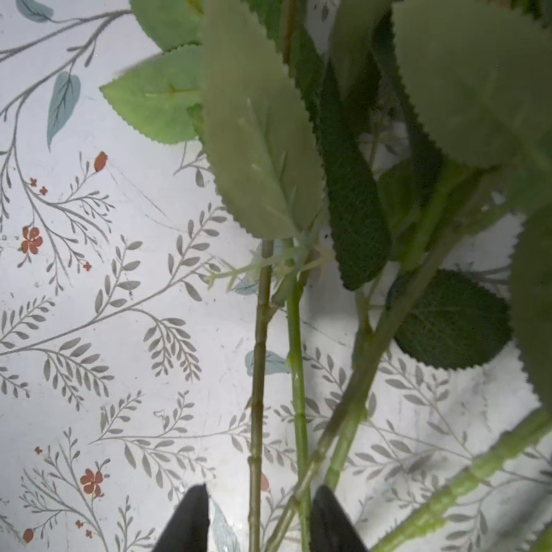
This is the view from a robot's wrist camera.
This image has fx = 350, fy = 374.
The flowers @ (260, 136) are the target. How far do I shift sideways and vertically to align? Left 0 centimeters and up 8 centimeters
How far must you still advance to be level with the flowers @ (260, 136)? ~3 centimeters
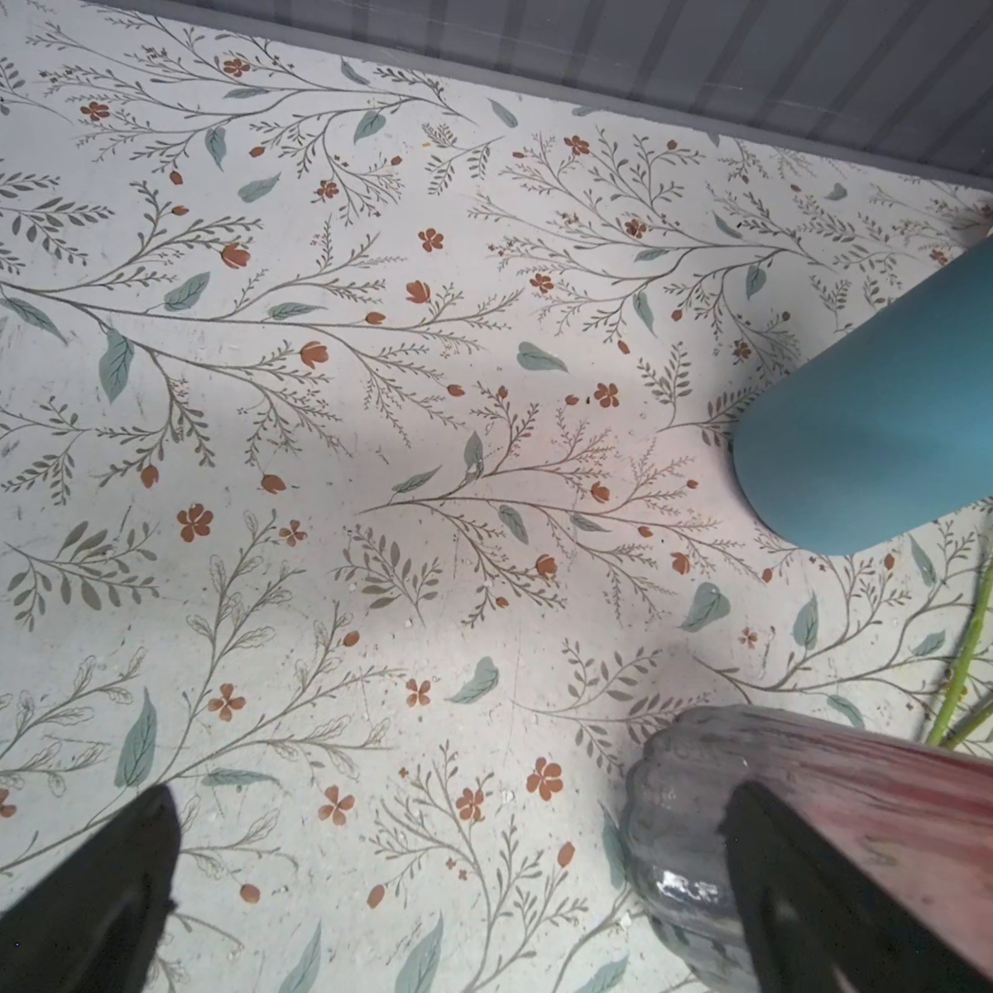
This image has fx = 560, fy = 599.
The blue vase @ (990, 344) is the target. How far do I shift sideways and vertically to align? Right 20 centimeters and up 4 centimeters
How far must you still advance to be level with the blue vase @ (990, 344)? ~14 centimeters
